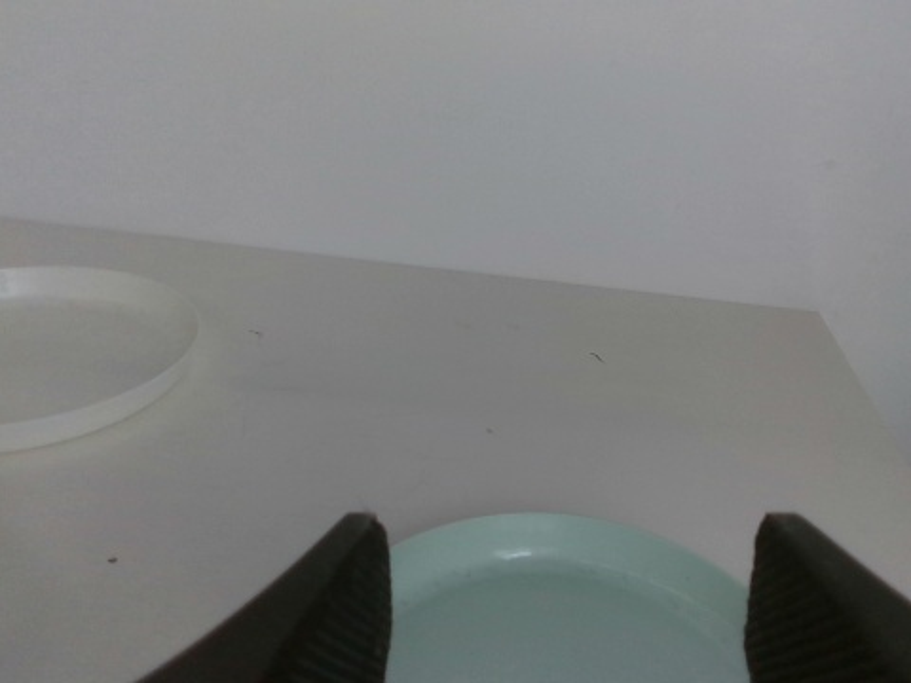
wrist cam up-down from the gripper's centerline to the mint green bowl at (551, 598):
0.146 m down.
fingertip plane to the mint green bowl at (551, 598):
0.188 m.
